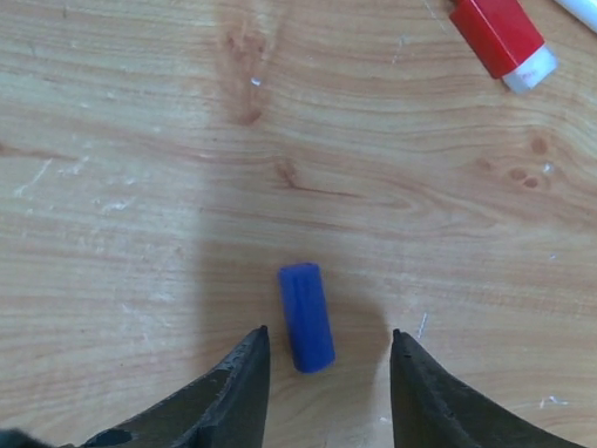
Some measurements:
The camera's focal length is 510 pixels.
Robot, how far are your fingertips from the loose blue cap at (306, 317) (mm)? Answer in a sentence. The distance separating the loose blue cap at (306, 317) from the fingertips is 11 mm.
